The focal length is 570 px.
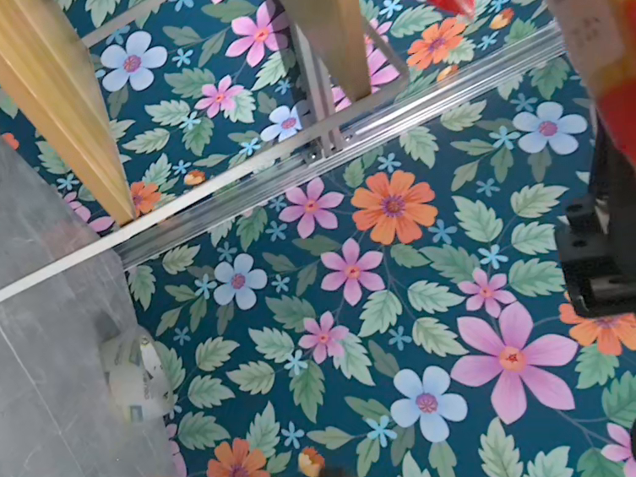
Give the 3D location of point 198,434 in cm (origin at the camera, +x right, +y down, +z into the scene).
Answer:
(-18.1, 27.2, 86.0)

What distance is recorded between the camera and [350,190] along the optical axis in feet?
3.214

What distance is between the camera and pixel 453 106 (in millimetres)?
1012

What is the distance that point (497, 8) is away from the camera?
0.913 metres

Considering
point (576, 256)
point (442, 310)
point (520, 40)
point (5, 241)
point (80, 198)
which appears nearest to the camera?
point (576, 256)

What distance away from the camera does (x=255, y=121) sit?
867 millimetres

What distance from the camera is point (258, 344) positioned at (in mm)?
901

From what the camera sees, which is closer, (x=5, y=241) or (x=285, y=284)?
(x=5, y=241)

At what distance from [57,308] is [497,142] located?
0.703 m

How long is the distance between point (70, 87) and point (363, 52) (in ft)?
0.608

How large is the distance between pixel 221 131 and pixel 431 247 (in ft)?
1.128

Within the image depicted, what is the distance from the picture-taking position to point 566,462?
80.9cm

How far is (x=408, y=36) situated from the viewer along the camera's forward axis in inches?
34.35

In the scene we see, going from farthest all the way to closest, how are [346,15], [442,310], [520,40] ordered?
[520,40], [442,310], [346,15]

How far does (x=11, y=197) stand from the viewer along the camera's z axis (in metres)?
0.562

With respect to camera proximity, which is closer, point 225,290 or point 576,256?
point 576,256

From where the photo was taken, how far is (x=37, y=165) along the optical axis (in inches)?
28.21

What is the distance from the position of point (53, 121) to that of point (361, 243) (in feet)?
2.285

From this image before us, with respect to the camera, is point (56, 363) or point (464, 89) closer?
point (56, 363)

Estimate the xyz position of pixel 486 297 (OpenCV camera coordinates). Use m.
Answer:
(0.209, 0.070, 0.890)

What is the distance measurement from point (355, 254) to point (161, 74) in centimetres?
40.2

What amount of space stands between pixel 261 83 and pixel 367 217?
0.271 meters

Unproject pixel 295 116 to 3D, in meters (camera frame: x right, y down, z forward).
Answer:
(-0.040, -0.177, 0.901)
